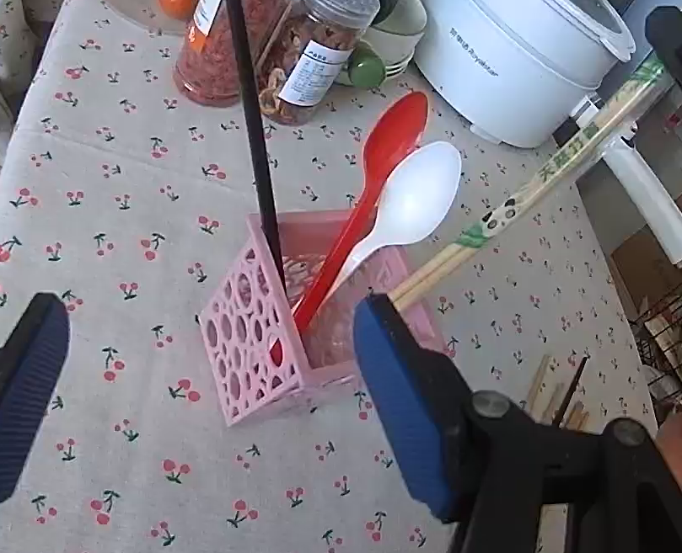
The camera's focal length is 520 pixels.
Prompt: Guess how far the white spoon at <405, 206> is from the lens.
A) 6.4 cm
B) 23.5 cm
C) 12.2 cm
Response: B) 23.5 cm

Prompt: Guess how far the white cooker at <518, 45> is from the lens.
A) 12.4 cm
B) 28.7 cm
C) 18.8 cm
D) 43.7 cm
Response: D) 43.7 cm

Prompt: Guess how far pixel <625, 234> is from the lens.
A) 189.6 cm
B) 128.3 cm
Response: B) 128.3 cm

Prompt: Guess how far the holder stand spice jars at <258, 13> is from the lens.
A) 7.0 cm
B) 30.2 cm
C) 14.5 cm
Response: B) 30.2 cm

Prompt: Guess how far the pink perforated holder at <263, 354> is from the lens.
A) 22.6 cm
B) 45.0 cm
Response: A) 22.6 cm

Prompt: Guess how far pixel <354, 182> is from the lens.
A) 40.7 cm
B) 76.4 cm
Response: A) 40.7 cm

